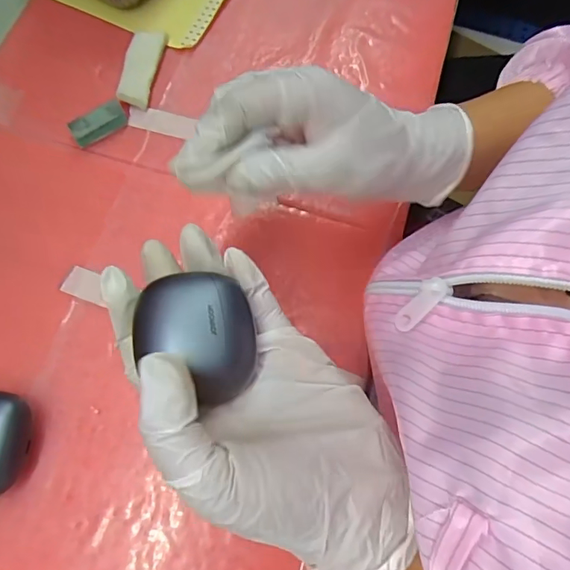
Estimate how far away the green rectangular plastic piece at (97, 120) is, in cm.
33.8
